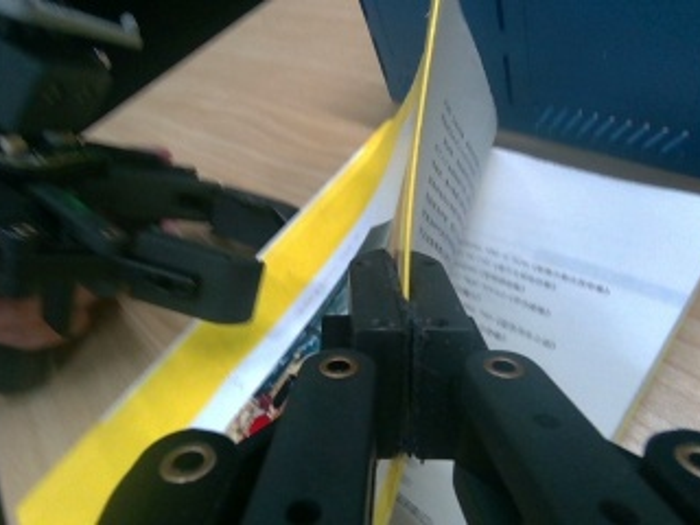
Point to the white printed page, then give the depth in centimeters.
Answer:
(569, 250), 16.5 centimeters

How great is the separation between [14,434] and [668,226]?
0.277m

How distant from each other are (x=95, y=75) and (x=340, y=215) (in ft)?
0.356

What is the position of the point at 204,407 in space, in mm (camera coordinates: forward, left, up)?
(166, 51, -51)

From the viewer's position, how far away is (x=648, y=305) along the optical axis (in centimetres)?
14.5

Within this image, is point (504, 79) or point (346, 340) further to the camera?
point (504, 79)

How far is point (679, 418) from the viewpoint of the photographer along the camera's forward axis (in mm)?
130

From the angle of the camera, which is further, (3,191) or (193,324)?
(193,324)

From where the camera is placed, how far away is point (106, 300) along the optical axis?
0.251m

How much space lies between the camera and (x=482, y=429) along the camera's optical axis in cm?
6.1

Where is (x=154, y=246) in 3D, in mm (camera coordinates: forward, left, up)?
(148, 61, 5)

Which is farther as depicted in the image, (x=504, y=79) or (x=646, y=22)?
(x=504, y=79)

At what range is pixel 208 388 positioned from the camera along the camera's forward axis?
0.562 ft

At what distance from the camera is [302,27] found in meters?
0.406

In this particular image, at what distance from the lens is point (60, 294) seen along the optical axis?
0.168 metres

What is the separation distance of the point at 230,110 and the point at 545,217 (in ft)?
0.836

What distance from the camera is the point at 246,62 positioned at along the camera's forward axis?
1.309 feet

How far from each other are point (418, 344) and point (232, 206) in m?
0.164
